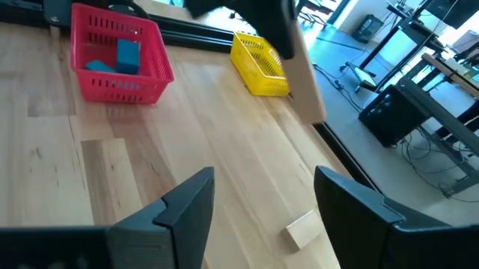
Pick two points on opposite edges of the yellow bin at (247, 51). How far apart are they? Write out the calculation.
Real size ≈ 16.1 cm
Opposite edges: (239, 33), (277, 95)
Size in pixels = √((277 − 239)² + (95 − 33)²) = 73 px
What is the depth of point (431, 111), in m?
2.385
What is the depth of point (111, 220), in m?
0.231
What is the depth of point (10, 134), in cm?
24.1
